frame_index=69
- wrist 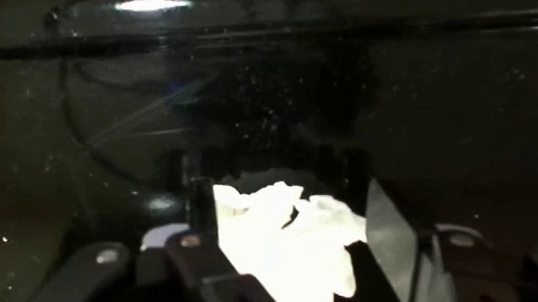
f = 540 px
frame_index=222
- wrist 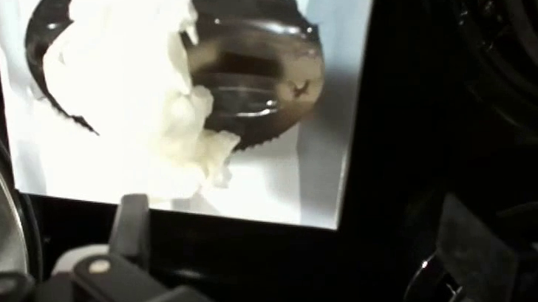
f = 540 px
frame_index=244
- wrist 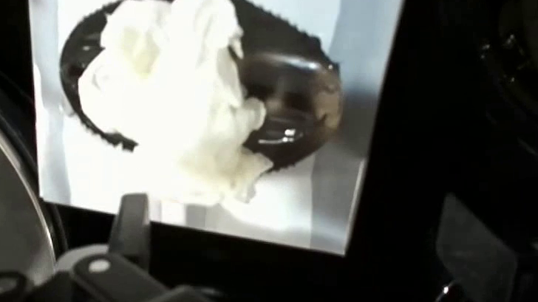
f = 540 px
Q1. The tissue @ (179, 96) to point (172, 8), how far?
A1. Roughly 2.6 centimetres in a straight line.

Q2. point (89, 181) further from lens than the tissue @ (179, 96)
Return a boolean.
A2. True

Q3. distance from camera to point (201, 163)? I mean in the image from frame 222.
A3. Point (201, 163) sits about 16.7 centimetres away.

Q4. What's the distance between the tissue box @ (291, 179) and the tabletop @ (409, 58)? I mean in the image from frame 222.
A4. Roughly 14.6 centimetres.

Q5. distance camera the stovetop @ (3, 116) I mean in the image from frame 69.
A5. It's about 20.5 centimetres away.

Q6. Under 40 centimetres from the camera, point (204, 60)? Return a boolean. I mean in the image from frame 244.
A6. True

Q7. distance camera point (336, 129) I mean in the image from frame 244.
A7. 17.5 centimetres or so.

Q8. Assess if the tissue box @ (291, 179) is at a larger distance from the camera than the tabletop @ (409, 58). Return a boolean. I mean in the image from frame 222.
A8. False

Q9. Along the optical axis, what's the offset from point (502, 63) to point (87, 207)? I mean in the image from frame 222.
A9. Looks like 5.8 centimetres.

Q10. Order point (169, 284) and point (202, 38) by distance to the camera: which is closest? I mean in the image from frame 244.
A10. Point (202, 38) is nearer the lens.

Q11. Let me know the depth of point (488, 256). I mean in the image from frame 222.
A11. Around 14.3 centimetres.

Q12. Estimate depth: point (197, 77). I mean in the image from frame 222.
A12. I'd say 16.3 centimetres.

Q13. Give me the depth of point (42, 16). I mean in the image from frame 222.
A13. It's 16.0 centimetres away.

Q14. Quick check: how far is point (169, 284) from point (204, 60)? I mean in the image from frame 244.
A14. roughly 26.6 centimetres

